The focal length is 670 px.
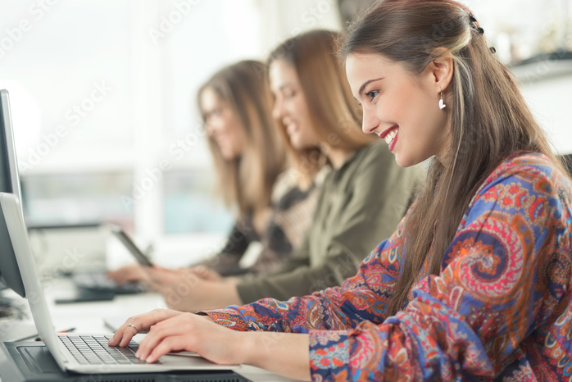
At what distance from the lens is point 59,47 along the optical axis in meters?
3.20

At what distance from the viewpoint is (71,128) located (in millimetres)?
3217

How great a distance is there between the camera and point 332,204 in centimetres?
184

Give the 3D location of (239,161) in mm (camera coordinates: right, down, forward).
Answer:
(-173, -109, 2476)

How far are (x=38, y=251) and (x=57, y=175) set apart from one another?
1.09 metres

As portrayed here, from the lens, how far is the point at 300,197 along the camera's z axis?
2194mm

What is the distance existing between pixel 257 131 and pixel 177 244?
1.28 meters

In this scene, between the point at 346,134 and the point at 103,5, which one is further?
the point at 103,5

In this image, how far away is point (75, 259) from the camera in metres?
2.25

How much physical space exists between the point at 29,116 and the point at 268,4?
130 cm

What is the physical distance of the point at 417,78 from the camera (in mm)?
1064

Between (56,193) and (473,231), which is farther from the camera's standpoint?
(56,193)

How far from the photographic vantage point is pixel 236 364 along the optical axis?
90 cm

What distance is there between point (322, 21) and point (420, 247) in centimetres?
243

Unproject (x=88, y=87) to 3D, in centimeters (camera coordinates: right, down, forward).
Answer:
(-98, -51, 324)

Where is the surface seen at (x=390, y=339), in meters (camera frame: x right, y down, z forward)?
(0.13, 0.19, 0.86)

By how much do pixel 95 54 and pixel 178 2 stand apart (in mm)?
495

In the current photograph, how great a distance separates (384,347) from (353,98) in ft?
3.29

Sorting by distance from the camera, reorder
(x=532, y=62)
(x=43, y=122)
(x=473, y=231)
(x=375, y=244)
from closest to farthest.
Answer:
(x=473, y=231), (x=375, y=244), (x=532, y=62), (x=43, y=122)

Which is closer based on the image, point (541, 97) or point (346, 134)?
point (346, 134)

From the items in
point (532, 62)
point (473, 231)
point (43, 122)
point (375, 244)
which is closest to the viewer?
point (473, 231)

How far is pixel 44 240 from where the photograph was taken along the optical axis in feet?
7.25

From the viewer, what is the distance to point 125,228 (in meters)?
3.40
